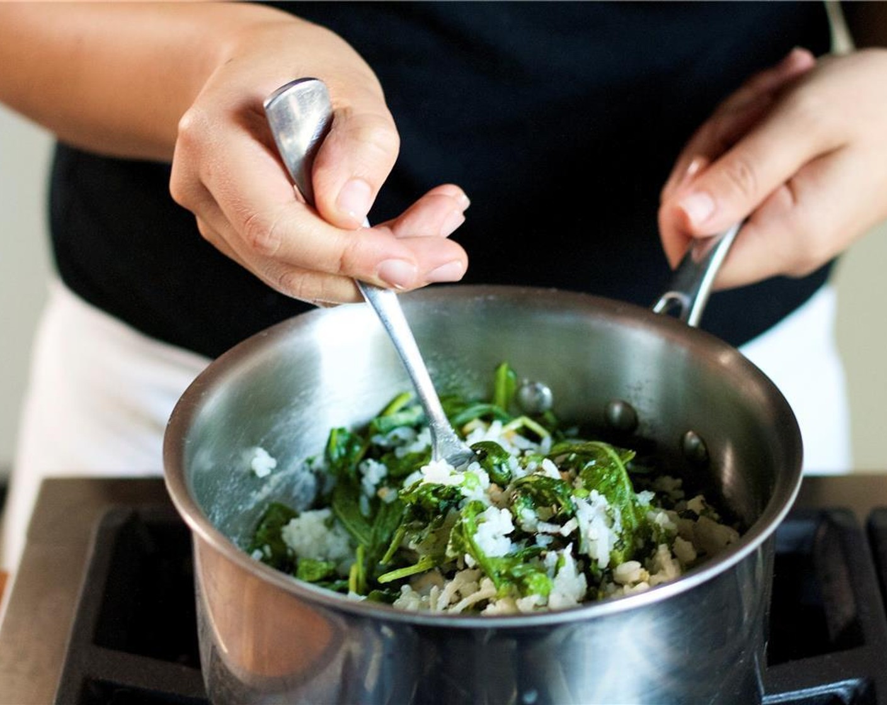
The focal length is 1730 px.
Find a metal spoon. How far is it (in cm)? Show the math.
Position in the image: (299, 153)
Edges: (283, 86), (458, 466)
Size in the image = √((458 - 283)² + (466 - 86)²) = 418 px
Real size ≈ 12.7 cm
Distance from the camera = focal length · real size / size in the image = 1730 · 12.7 / 418 = 52.6 cm
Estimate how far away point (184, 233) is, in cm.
75.7
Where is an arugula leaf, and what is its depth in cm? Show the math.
Position in the image: (610, 485)
Edges: (582, 440), (639, 540)
Size in the image = √((639 - 582)² + (540 - 440)²) = 115 px
Real size ≈ 3.6 cm
Distance from the camera = focal length · real size / size in the image = 1730 · 3.6 / 115 = 54.2 cm
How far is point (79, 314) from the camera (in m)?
0.812
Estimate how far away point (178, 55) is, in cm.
62.5
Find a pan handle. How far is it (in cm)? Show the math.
Position in the image: (696, 277)
Edges: (667, 313), (737, 223)
Size in the image = √((737 - 667)² + (313 - 223)²) = 114 px
Real size ≈ 4.2 cm
Distance from the camera = focal length · real size / size in the image = 1730 · 4.2 / 114 = 63.7 cm
